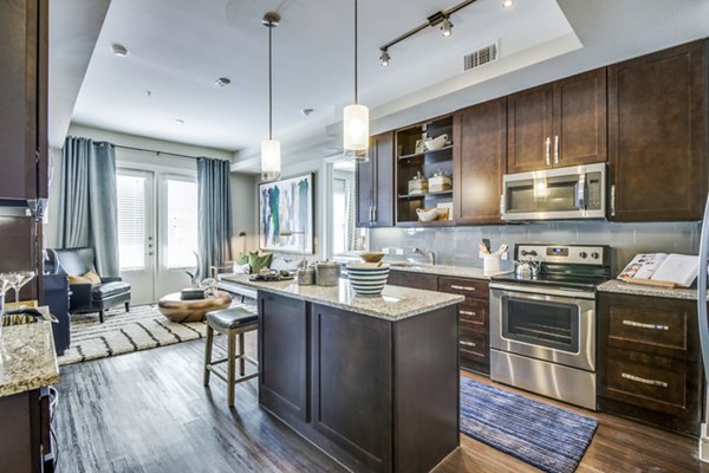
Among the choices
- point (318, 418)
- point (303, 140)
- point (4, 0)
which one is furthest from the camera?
point (303, 140)

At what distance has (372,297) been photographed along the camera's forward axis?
1.99 m

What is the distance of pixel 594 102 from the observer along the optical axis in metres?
2.76

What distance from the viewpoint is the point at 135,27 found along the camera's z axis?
2.85 meters

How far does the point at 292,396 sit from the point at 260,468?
43cm

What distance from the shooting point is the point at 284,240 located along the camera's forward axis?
668 centimetres

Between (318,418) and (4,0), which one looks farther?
(318,418)

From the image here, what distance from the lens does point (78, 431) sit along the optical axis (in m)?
2.29

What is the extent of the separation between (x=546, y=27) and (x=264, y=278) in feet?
9.08

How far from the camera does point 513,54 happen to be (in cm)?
278

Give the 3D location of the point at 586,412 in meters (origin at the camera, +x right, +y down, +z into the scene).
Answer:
(1.63, 1.23, 2.50)

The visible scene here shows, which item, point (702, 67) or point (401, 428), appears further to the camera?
point (702, 67)

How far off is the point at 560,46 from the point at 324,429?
9.79ft

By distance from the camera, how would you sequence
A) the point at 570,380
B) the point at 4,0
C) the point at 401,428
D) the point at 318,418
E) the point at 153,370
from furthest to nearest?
1. the point at 153,370
2. the point at 570,380
3. the point at 318,418
4. the point at 401,428
5. the point at 4,0

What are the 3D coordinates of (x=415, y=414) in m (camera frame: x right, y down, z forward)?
(0.30, 0.89, 1.79)

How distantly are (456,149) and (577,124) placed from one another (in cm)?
109

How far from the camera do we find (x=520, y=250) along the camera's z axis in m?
3.40

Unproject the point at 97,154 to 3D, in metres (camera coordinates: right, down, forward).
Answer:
(-4.09, -1.31, 5.68)

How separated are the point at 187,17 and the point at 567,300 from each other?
3536 millimetres

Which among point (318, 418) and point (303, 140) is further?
point (303, 140)

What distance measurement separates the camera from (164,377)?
10.3 ft

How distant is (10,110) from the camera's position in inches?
45.1

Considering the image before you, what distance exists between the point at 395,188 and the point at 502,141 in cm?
135
